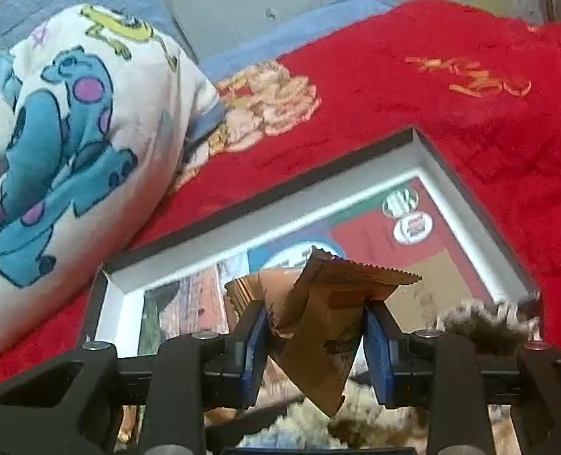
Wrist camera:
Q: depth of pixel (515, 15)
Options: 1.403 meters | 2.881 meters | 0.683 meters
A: 1.403 meters
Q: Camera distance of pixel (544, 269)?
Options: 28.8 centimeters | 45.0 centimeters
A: 28.8 centimeters
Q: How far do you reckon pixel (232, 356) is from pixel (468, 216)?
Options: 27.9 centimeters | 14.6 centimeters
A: 27.9 centimeters
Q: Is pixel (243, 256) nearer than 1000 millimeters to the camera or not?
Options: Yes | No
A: Yes
